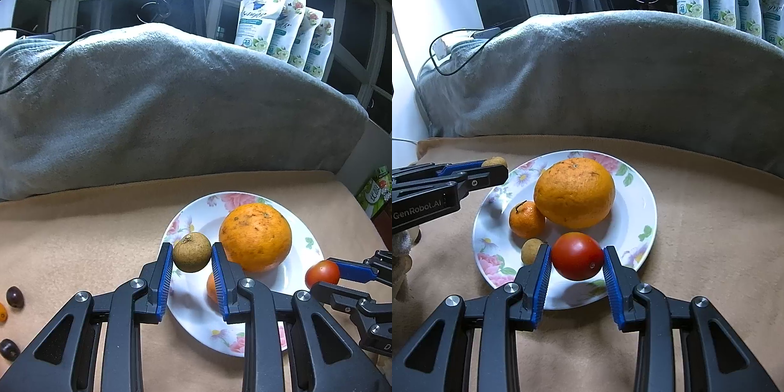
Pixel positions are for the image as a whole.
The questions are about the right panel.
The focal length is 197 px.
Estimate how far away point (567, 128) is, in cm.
25.8
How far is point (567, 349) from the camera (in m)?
0.125
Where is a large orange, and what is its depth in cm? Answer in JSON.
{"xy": [574, 192], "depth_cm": 15.5}
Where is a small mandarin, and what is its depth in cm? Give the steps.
Location: (527, 219)
Opposite edges: (515, 206), (538, 237)
Apparent span = sqrt((538 - 515)^2 + (237 - 206)^2) = 39 px
Physical span: about 3.7 cm
Depth = focal length * physical span / apparent span = 197 * 3.7 / 39 = 18.7 cm
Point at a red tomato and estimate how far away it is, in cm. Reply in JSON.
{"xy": [577, 256], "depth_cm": 10.7}
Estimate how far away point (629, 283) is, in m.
0.083
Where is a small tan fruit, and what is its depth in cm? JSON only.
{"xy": [531, 251], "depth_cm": 16.4}
